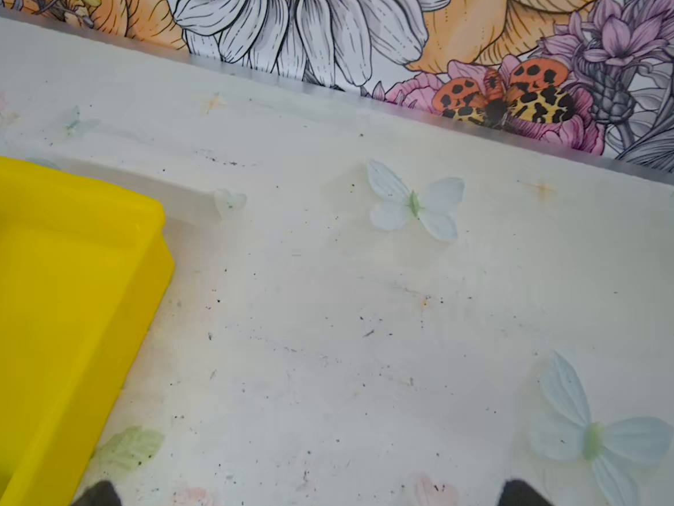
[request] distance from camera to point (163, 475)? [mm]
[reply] I'd estimate 256 millimetres.
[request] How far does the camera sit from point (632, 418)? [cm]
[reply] About 32.4 centimetres.
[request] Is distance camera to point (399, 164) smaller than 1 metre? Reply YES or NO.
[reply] YES
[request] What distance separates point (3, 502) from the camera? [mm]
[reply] Close to 177 millimetres.
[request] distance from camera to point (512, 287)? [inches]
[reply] Looks like 14.7 inches.
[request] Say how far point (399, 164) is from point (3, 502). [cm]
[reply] Somewhere around 40.6 centimetres.
